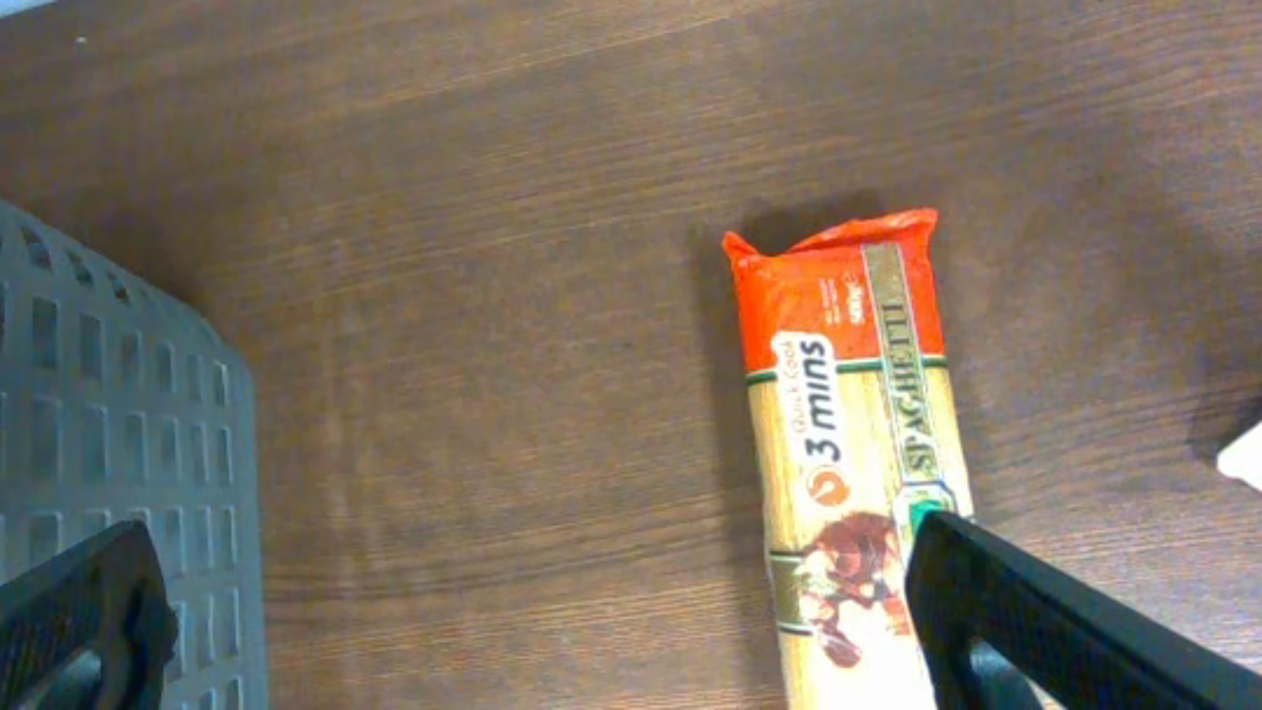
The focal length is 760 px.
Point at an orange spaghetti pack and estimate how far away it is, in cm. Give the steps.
Position in the image: (842, 328)
Edge pixels: (763, 480), (962, 454)
Size in pixels = sqrt((962 - 763)^2 + (480 - 454)^2) = 201 px
True size: about 8.1 cm
Distance from the camera = focal length * true size / size in pixels = 760 * 8.1 / 201 = 30.6 cm
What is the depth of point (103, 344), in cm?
27.7
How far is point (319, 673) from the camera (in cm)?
36.9
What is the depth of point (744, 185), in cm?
38.8
